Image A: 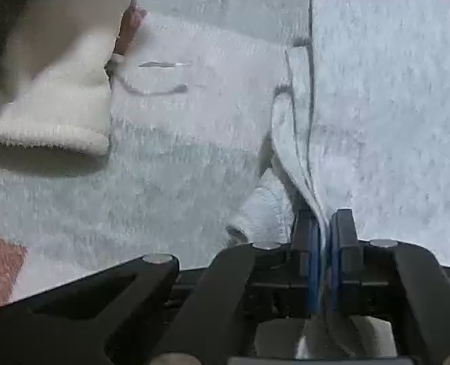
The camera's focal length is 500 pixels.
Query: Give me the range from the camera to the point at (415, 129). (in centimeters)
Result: 19.1
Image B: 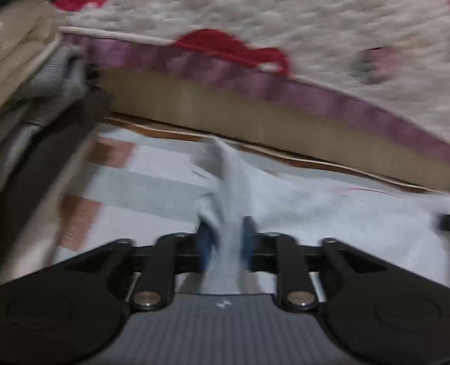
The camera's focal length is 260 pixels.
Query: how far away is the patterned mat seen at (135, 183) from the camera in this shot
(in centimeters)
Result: 31.1
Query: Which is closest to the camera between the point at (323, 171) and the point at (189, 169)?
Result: point at (189, 169)
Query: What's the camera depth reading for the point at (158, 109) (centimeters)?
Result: 40.1
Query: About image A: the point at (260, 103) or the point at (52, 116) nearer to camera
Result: point at (52, 116)
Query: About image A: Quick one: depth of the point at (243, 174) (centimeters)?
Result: 20.5
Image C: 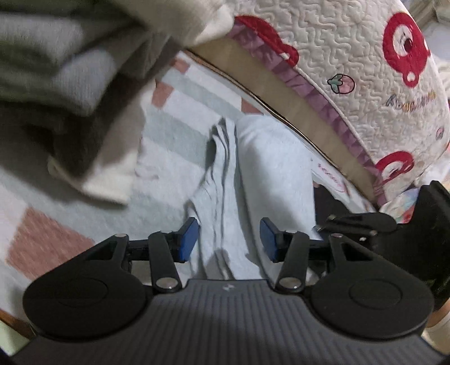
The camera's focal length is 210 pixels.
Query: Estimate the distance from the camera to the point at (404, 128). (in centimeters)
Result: 50.1
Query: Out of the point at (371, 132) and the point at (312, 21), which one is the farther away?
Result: point at (371, 132)
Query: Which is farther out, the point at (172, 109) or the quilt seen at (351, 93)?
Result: quilt seen at (351, 93)
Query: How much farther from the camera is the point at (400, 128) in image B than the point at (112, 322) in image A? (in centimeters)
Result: 29.1
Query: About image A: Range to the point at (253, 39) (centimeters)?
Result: 24.8
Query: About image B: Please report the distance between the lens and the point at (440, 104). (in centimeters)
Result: 32.8
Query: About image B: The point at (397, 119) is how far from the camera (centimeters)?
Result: 35.9
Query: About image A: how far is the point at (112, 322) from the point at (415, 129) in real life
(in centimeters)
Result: 15.4
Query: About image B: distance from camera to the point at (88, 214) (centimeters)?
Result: 25.6
